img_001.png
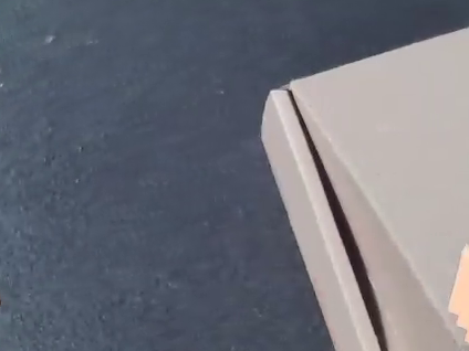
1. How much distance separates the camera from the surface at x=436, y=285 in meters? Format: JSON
{"value_m": 0.187}
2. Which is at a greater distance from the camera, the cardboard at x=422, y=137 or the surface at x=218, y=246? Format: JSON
{"value": "surface at x=218, y=246"}
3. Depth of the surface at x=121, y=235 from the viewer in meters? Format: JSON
{"value_m": 0.299}
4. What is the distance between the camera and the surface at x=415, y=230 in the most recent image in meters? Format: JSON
{"value_m": 0.195}
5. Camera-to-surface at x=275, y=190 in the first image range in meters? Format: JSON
{"value_m": 0.303}
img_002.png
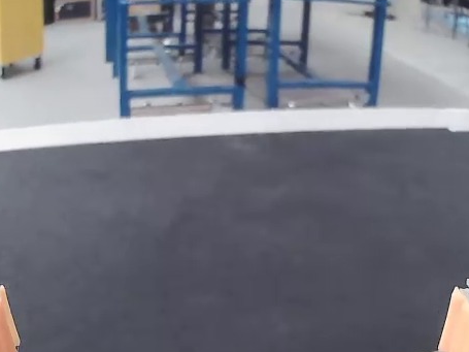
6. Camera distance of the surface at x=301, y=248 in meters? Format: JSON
{"value_m": 0.674}
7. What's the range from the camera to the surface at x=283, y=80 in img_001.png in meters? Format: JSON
{"value_m": 0.311}
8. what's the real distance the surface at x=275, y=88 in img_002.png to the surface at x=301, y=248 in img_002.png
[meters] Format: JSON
{"value_m": 2.772}
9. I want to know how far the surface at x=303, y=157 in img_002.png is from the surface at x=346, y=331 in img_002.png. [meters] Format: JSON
{"value_m": 0.445}
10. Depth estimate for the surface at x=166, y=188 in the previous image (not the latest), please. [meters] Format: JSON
{"value_m": 0.303}
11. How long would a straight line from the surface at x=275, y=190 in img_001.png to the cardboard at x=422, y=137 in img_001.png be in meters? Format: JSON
{"value_m": 0.109}
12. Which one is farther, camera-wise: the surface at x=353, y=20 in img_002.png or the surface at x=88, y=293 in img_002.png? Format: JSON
{"value": "surface at x=353, y=20 in img_002.png"}
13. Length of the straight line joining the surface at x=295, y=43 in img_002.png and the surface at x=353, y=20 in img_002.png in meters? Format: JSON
{"value_m": 2.649}
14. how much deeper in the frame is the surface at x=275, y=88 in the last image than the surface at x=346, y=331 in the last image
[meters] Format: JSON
{"value_m": 2.842}
